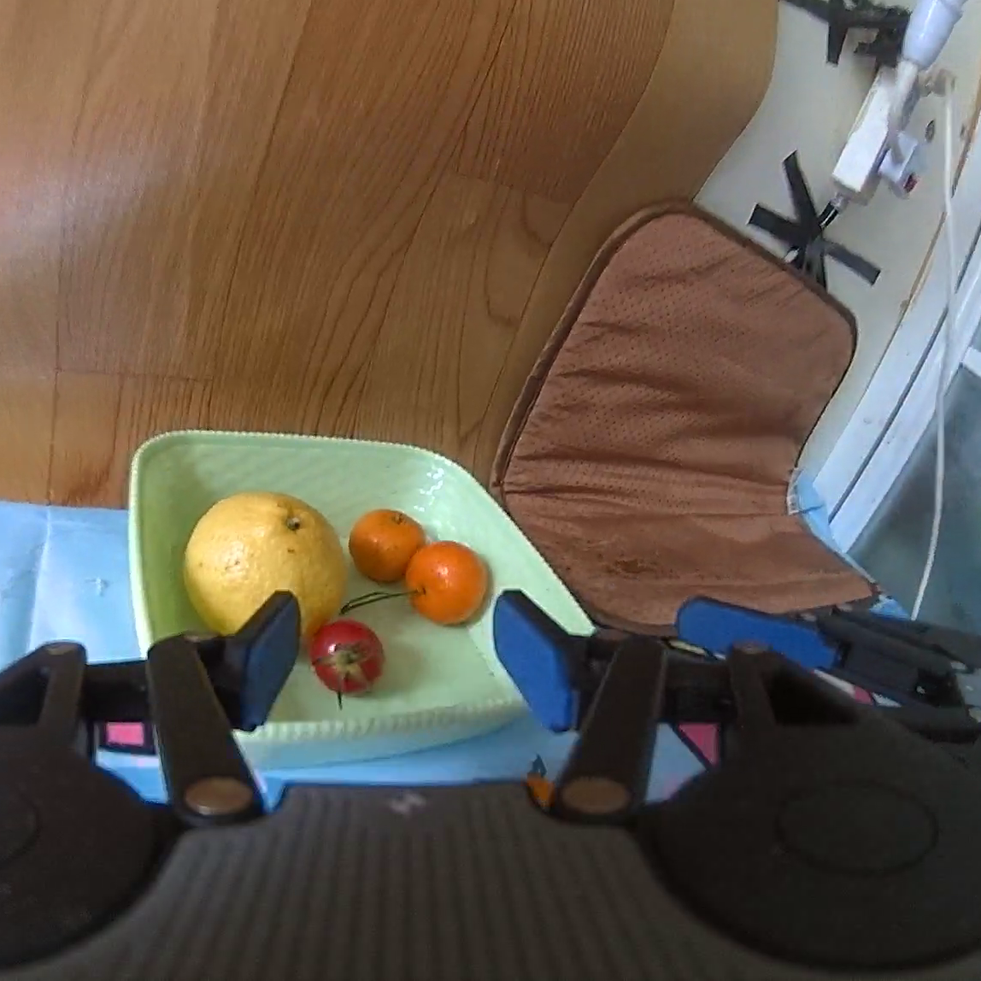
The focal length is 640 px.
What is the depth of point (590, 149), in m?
0.311
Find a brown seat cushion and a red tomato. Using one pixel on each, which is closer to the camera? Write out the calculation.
Brown seat cushion: at (682, 418), depth ≈ 46.3 cm
Red tomato: at (349, 657), depth ≈ 24.0 cm
Comparison: 24.0 < 46.3
Closer to the camera: red tomato
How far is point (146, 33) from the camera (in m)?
0.213
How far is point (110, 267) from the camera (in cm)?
28.0
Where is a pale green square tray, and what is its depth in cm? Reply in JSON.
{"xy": [460, 495], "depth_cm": 33.4}
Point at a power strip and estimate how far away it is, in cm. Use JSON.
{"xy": [870, 144], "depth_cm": 34.7}
